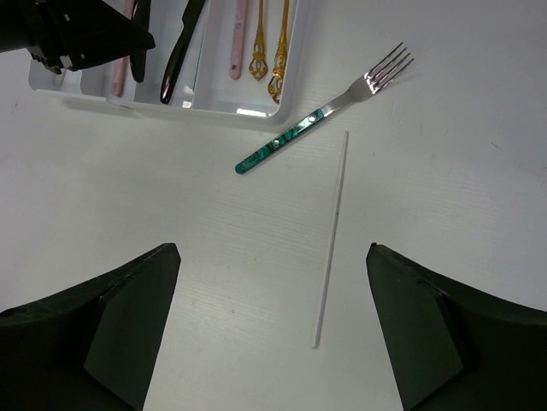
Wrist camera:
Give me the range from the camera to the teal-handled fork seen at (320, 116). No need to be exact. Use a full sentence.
Relative to the camera, the teal-handled fork seen at (320, 116) sits at a depth of 35 cm.
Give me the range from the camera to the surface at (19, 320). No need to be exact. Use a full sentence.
Relative to the camera, the surface at (19, 320) sits at a depth of 6 cm.
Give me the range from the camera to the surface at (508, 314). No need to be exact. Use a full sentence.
Relative to the camera, the surface at (508, 314) sits at a depth of 7 cm.
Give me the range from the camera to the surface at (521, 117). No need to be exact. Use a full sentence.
Relative to the camera, the surface at (521, 117) sits at a depth of 31 cm.
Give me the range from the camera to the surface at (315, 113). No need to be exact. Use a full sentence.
Relative to the camera, the surface at (315, 113) sits at a depth of 36 cm.
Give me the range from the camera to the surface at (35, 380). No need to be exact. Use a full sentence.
Relative to the camera, the surface at (35, 380) sits at a depth of 6 cm.
